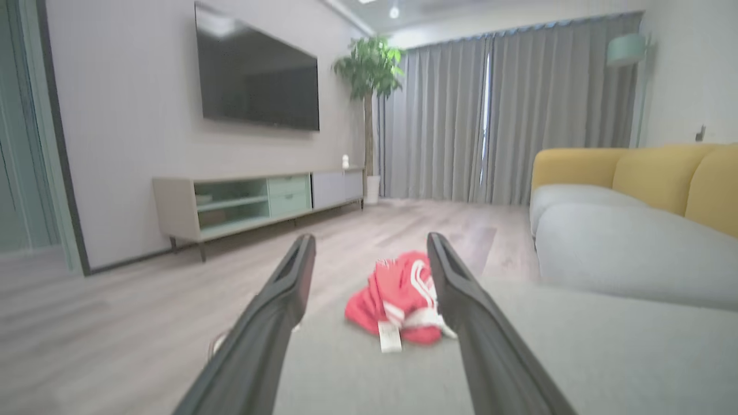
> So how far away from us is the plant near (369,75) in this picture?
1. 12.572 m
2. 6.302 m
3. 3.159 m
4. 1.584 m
3.
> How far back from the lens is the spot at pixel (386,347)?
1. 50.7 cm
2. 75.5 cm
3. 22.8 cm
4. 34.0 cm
4.
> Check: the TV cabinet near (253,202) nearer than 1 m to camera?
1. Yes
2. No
2.
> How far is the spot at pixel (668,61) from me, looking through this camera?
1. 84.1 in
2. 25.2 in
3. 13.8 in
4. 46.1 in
1.
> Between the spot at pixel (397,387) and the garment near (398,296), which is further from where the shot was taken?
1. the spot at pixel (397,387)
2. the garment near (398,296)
2.
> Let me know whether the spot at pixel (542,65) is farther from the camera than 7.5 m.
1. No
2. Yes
1.
